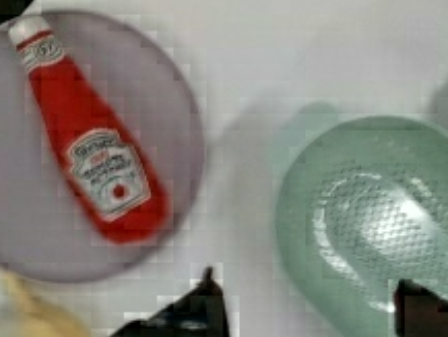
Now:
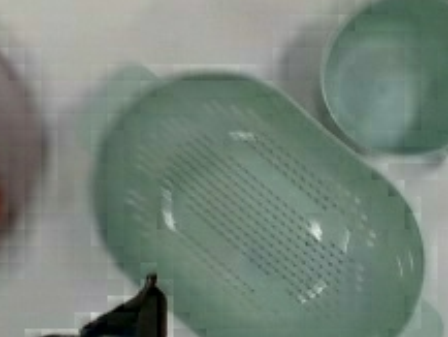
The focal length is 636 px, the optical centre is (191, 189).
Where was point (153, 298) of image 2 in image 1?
on the gripper
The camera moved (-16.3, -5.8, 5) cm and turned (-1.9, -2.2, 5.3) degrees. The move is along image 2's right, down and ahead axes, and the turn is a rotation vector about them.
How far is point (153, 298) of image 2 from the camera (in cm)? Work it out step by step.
Match in image 1: it moves with the camera, so can't triangulate
Depth: about 14.6 cm
